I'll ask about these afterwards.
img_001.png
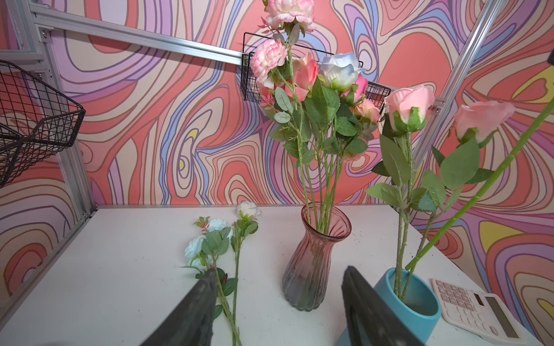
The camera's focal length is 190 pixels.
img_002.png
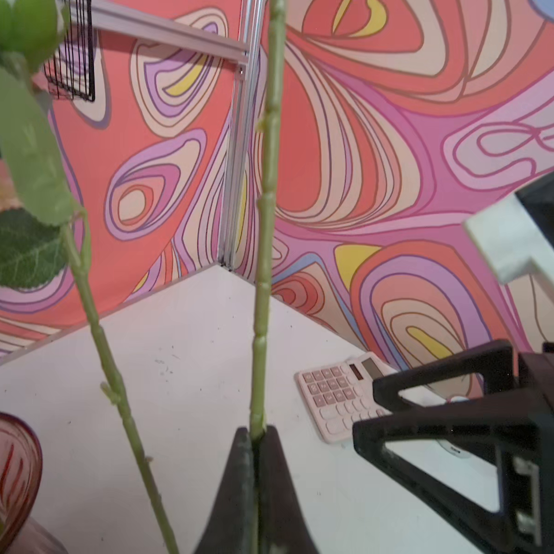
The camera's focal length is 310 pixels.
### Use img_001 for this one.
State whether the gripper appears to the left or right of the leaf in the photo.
Left

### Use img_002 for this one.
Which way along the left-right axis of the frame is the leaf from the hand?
Left

